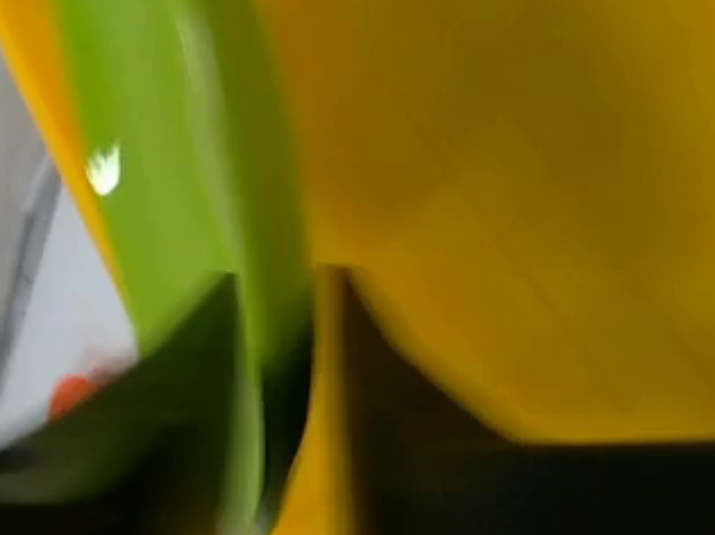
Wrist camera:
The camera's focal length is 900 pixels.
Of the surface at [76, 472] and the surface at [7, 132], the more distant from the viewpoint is the surface at [7, 132].
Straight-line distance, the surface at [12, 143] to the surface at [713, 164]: 14.0in.
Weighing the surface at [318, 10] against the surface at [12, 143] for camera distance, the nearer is the surface at [318, 10].
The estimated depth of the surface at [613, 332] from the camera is 7.6in.
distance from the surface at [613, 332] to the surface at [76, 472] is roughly 5.7in
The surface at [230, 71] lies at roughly 4.4in from the camera.
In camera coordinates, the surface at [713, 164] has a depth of 6.4in.
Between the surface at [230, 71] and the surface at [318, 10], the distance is 5.1in.
